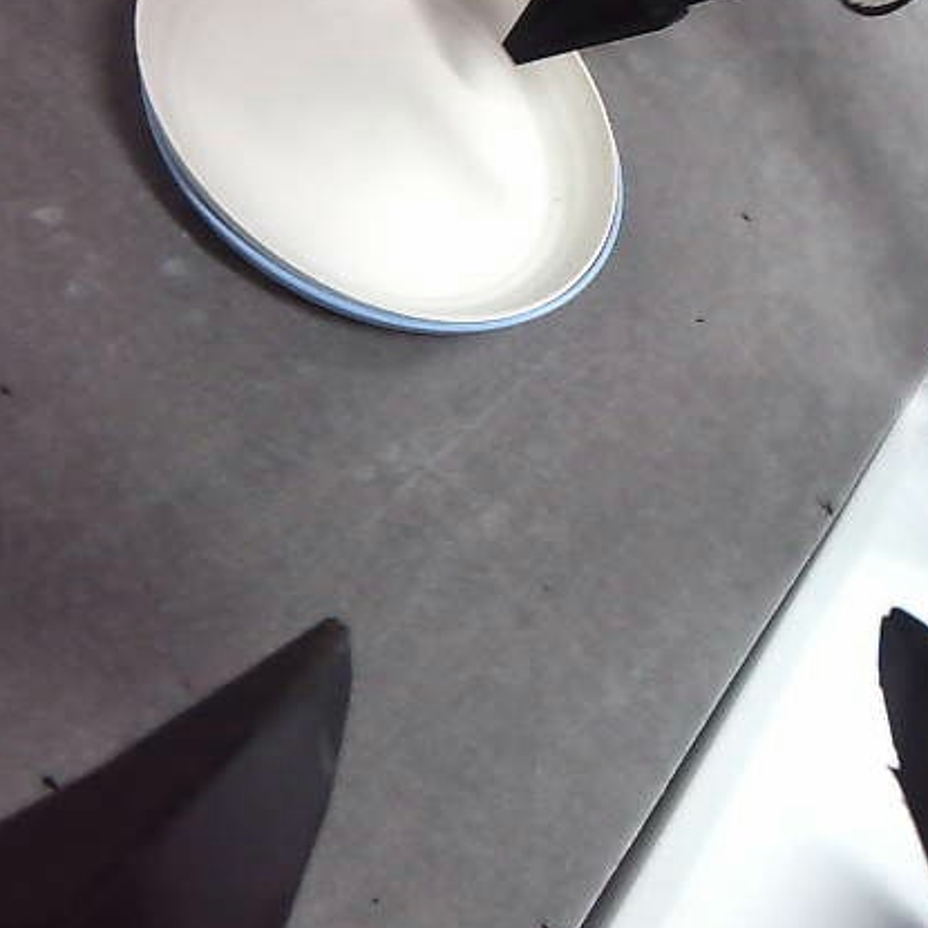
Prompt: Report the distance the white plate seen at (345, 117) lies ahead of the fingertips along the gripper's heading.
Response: 33.8 centimetres

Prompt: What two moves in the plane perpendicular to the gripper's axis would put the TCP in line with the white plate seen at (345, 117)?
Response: left by 11.6 centimetres, up by 3.2 centimetres

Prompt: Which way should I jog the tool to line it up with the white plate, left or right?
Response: left

